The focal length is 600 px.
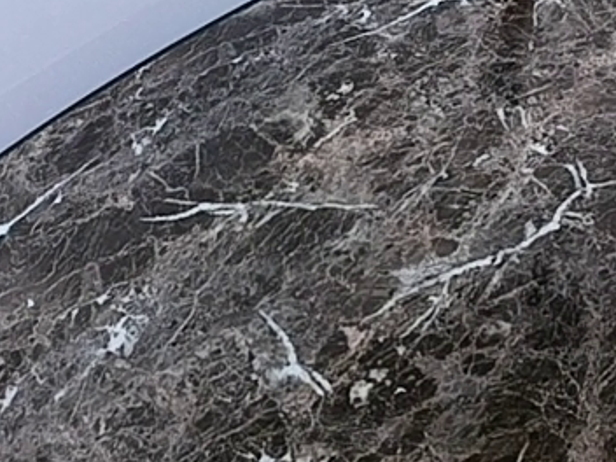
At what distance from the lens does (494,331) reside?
13.46 inches

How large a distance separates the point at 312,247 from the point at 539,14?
0.33 metres

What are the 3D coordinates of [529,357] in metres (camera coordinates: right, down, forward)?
(0.128, 0.075, 0.329)

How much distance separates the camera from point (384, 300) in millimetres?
367

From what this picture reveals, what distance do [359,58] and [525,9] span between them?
0.573ft

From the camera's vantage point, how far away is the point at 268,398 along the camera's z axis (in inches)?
13.38

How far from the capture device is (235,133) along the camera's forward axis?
0.47 metres

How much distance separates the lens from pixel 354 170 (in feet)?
1.41

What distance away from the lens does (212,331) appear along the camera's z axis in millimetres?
371

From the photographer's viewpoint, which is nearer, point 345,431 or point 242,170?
point 345,431

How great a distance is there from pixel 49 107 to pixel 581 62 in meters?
0.49

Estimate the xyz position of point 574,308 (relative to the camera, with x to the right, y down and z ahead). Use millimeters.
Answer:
(163, 49, 342)

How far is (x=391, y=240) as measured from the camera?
39.1cm

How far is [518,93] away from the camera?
1.490 ft

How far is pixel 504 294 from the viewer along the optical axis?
355mm

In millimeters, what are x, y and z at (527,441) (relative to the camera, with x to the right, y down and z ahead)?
(119, 116, 300)

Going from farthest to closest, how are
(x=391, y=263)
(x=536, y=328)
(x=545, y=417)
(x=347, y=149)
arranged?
(x=347, y=149)
(x=391, y=263)
(x=536, y=328)
(x=545, y=417)

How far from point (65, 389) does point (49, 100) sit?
299 mm

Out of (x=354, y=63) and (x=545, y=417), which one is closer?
(x=545, y=417)

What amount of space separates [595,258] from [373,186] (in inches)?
6.34

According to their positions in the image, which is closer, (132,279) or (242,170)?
(132,279)

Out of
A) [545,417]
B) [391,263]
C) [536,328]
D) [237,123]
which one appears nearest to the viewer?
[545,417]

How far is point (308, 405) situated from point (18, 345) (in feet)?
0.69
